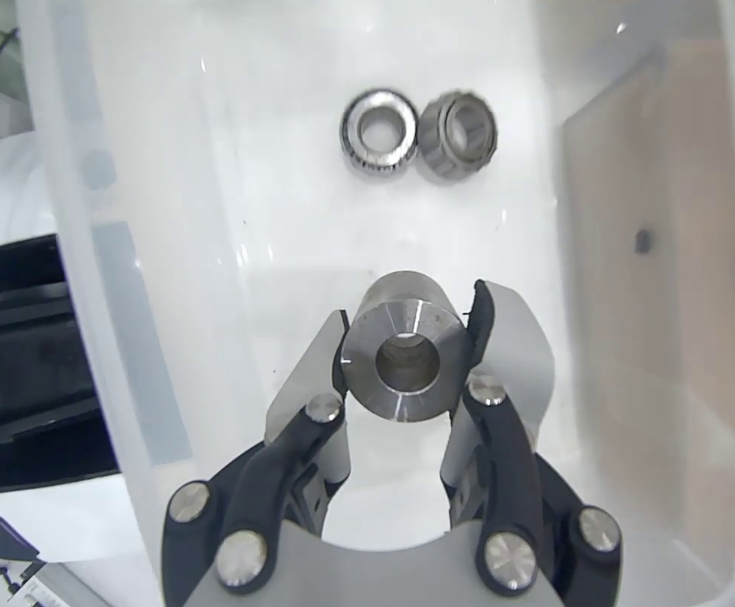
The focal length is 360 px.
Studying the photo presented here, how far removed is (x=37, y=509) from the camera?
18.33 inches

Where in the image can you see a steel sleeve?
(404, 371)

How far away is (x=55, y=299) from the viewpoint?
0.508 m

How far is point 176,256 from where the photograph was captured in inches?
7.56

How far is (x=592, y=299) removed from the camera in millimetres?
171

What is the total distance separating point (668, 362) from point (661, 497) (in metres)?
0.065

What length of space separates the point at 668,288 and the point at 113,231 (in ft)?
0.839

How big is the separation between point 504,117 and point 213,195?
153 mm

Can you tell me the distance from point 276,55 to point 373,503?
246 mm

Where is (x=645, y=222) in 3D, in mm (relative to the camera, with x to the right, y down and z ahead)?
(106, -31, 127)

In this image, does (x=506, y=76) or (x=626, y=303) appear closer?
(x=626, y=303)

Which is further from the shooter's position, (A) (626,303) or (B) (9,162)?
(B) (9,162)

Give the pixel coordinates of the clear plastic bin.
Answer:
(673, 396)

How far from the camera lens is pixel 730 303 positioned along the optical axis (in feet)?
0.316

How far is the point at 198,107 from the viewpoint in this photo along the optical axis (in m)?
0.184

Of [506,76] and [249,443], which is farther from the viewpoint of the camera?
[249,443]

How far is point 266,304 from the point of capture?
0.634 feet

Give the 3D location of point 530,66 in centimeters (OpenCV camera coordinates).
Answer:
(8.1, -11.9, 17.3)

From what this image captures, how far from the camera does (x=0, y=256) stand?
44.5 cm
